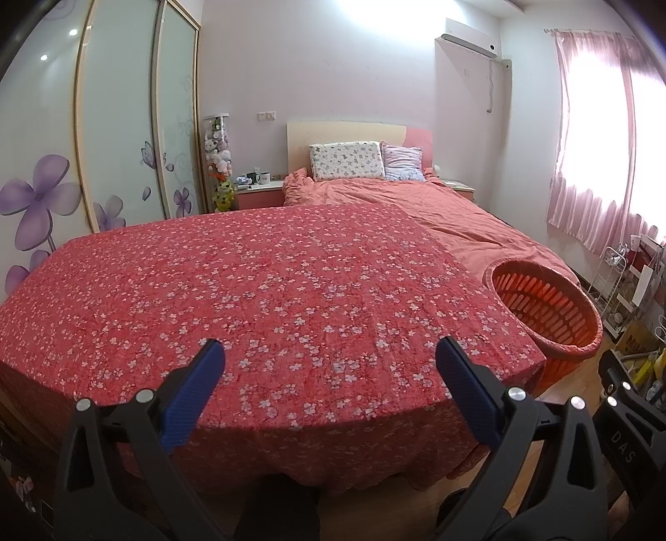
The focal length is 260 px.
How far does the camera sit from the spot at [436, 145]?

237.2 cm

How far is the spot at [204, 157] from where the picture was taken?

202.7 cm

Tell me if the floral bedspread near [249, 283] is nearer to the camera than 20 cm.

No

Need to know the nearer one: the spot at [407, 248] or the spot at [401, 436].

The spot at [401, 436]

